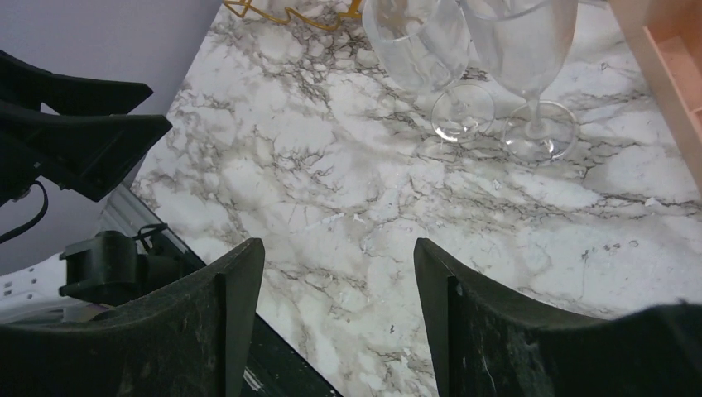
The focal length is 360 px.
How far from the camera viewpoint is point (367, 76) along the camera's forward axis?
18.38 inches

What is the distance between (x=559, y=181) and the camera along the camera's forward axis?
0.33 m

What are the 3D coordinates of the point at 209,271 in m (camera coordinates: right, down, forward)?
(-0.043, 0.021, 0.107)

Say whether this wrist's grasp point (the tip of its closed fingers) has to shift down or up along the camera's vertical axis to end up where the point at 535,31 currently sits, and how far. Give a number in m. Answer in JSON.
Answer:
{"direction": "up", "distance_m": 0.106}

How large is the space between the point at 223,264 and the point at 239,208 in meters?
0.43

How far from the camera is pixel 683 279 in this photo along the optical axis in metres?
0.27

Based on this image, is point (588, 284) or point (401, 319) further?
point (401, 319)

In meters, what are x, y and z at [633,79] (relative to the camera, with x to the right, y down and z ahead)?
(0.252, -0.109, 0.319)

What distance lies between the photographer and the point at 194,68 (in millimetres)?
672

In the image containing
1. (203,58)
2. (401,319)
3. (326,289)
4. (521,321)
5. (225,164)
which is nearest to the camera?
(521,321)

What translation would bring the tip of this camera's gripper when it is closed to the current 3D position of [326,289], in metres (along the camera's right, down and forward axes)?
(-0.026, 0.087, 0.278)

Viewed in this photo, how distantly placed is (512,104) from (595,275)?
18.0 cm

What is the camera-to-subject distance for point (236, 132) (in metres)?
0.57

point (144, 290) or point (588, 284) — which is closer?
point (588, 284)

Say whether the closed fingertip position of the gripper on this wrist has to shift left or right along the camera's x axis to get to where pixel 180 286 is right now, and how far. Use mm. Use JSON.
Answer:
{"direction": "left", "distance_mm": 41}

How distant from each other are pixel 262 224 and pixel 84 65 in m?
0.43

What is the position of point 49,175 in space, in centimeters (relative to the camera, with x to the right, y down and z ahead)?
(-22.6, -1.9, 26.5)

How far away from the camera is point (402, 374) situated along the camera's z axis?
362 millimetres

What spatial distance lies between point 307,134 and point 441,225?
0.750 ft

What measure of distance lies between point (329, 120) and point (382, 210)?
152mm

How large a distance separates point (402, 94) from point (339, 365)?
32.2 cm

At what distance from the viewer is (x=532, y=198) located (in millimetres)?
339

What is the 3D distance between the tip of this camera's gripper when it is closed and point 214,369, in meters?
0.07

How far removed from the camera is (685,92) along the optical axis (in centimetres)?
29.0

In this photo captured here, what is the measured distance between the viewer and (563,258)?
31.5 centimetres

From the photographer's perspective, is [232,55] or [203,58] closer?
[232,55]

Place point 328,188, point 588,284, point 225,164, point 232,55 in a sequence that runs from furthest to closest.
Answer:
1. point 232,55
2. point 225,164
3. point 328,188
4. point 588,284
